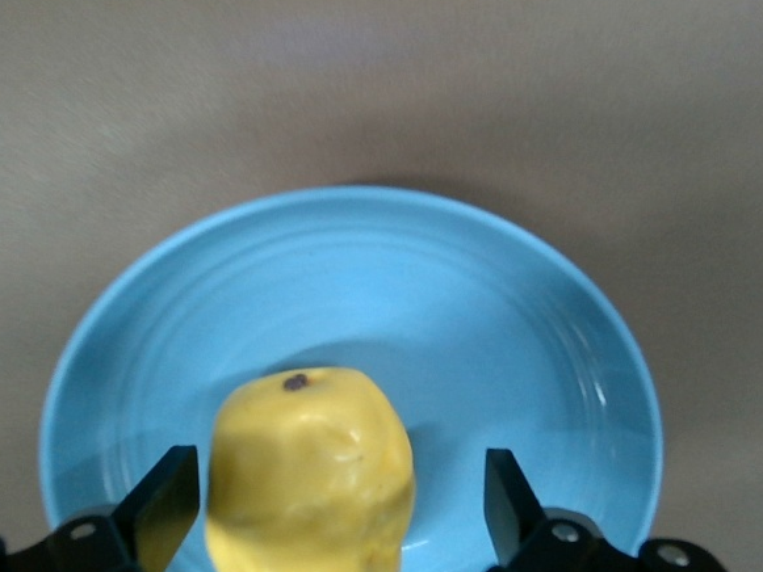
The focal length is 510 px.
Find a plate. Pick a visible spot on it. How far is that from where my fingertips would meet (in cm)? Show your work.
Where the fingertips would meet: pixel (346, 461), depth ~ 16.4 cm
Plate: pixel (491, 345), depth ~ 17.8 cm
Forward = object depth - fingertip depth = 17.8 - 16.4 = 1.4 cm
Right of the fingertips ~ 5.0 cm
Down from the fingertips ~ -3.5 cm
Distance = sqrt(forward**2 + right**2 + down**2) = sqrt(1.4**2 + 5.0**2 + (-3.5)**2) = 6.3 cm
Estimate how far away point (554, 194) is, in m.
0.170
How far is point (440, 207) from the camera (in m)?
0.157
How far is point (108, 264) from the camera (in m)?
0.173
